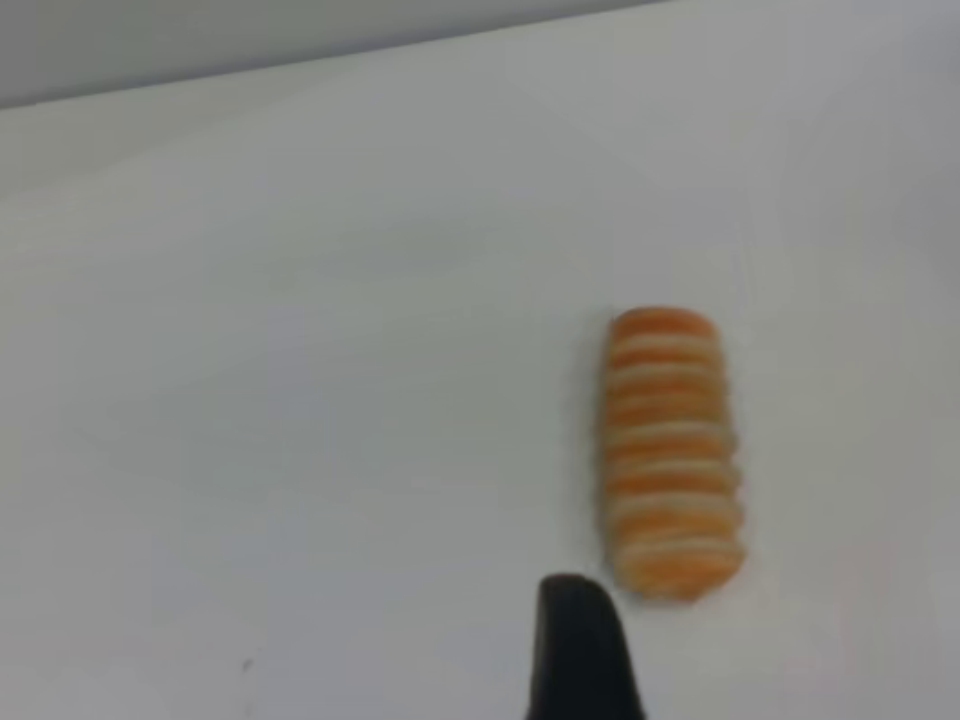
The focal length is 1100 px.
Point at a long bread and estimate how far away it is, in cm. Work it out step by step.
Pixel: (672, 453)
Opposite edges: (661, 306), (675, 600)
Span in pixels = √((675 - 661)² + (600 - 306)²) = 294 px
Physical span ≈ 14.7 cm
Distance from the camera = focal length · physical span / span in pixels = 1100 · 14.7 / 294 = 55.0 cm
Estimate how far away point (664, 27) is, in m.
0.672
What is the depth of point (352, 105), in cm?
66.7
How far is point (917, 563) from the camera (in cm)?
51.6
